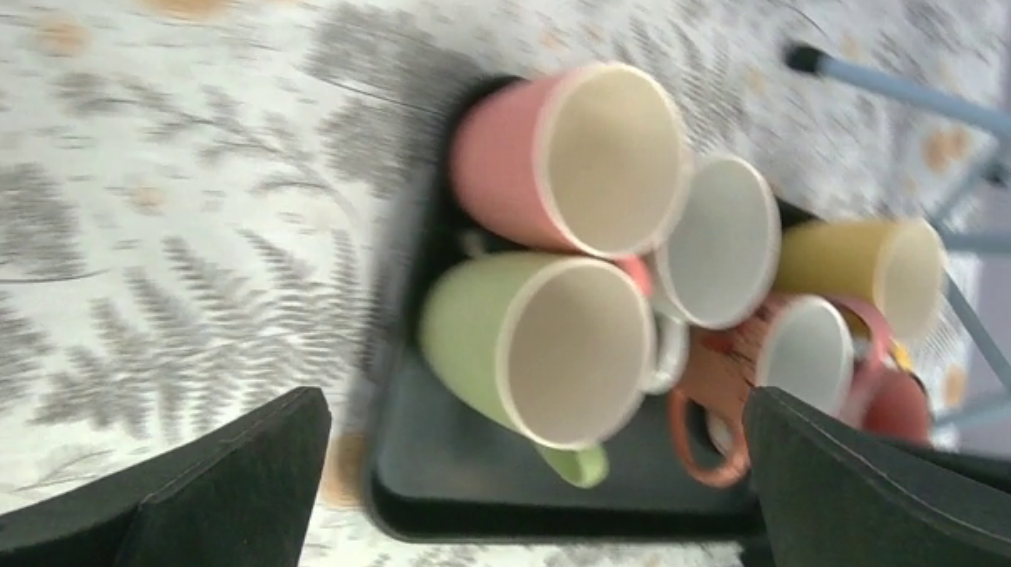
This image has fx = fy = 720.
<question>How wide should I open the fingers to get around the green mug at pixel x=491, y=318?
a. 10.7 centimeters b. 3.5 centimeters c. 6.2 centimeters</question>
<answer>a</answer>
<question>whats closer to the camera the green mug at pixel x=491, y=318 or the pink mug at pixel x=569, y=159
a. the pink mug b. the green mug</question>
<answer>b</answer>
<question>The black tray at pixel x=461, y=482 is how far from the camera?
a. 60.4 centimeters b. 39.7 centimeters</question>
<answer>b</answer>
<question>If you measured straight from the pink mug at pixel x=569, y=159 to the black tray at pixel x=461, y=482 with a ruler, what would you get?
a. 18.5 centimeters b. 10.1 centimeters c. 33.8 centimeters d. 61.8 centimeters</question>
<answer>a</answer>
